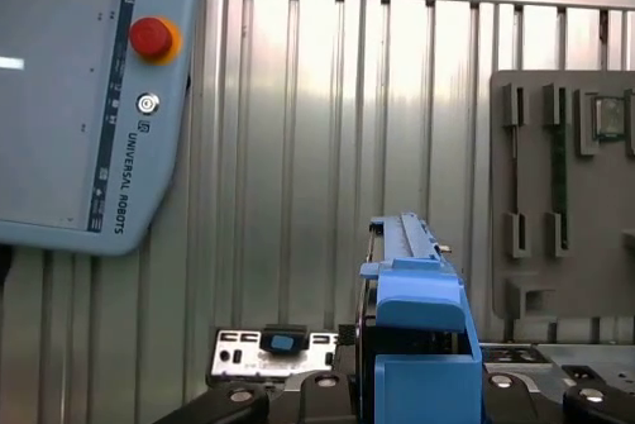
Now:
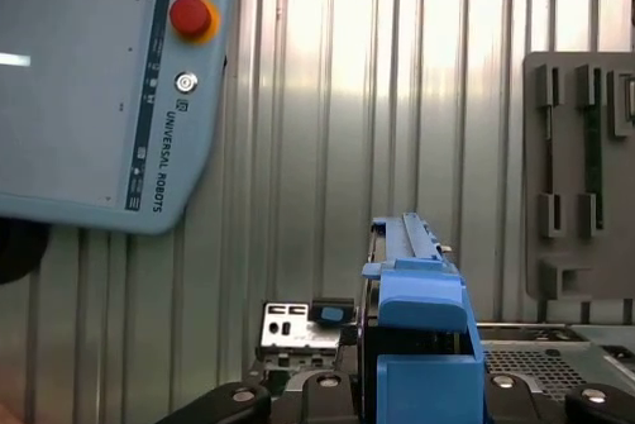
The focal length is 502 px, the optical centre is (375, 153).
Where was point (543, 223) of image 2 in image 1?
[508, 243]
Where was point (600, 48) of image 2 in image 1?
[567, 66]
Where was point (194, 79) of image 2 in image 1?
[155, 100]
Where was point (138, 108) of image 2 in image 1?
[100, 128]
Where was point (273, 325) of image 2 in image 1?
[225, 353]
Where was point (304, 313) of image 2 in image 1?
[256, 340]
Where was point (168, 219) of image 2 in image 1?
[130, 241]
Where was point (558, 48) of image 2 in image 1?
[525, 67]
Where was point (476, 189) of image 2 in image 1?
[442, 208]
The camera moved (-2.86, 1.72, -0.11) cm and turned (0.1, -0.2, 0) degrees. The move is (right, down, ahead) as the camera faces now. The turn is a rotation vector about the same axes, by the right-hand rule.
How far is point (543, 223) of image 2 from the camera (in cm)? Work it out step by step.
Match in image 1: (508, 243)
Lens distortion: small
Corrected for the turn = (508, 243) rotated by (-0.1, 0.2, 0) degrees = (510, 244)
Shift in x = 510 - 543 = -33 px
Pixels from centre = 510 - 375 = 135 px
Depth = (focal length × move right - pixels from centre × move ahead) / shift = (502 × (-2.86) - 135 × (-0.11)) / (-33) = (-1435.72 - (-14.85)) / (-33) = -1420.87 / (-33) = 43.1 cm
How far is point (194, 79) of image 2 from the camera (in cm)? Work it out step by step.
Match in image 1: (155, 100)
Lens distortion: small
Corrected for the turn = (155, 100) rotated by (-0.1, 0.2, 0) degrees = (157, 101)
Shift in x = 157 - 194 = -37 px
Pixels from centre = 157 - 375 = -218 px
Depth = (focal length × move right - pixels from centre × move ahead) / shift = (502 × (-2.86) - (-218) × (-0.11)) / (-37) = (-1435.72 - 23.98) / (-37) = -1459.7 / (-37) = 39.5 cm
